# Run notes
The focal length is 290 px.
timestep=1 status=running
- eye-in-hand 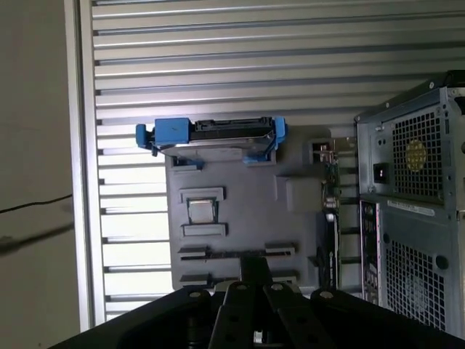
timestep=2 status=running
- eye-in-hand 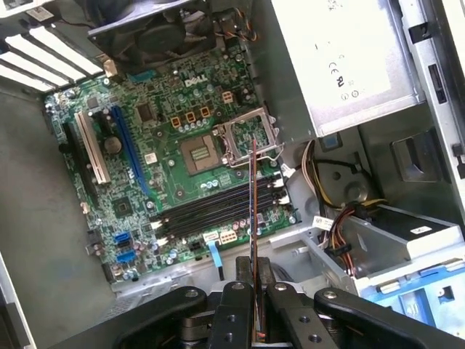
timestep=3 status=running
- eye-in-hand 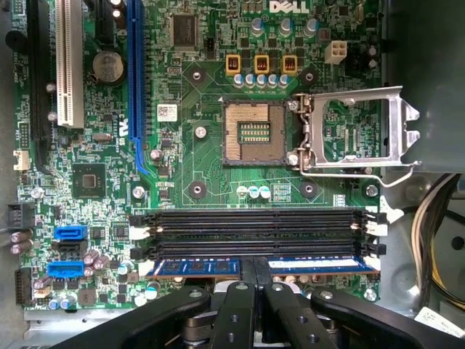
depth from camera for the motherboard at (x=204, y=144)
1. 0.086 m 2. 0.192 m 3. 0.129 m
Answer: 2.
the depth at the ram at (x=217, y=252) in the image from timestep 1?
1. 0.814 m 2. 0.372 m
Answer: 2.
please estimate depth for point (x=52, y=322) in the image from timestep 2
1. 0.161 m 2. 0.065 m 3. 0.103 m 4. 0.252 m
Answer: 4.
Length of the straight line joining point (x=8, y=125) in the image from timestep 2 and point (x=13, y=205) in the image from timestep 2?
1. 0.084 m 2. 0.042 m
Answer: 1.
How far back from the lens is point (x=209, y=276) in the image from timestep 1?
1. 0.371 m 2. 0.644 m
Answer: 1.
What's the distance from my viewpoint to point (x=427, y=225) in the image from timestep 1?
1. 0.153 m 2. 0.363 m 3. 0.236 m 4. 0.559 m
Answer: 3.
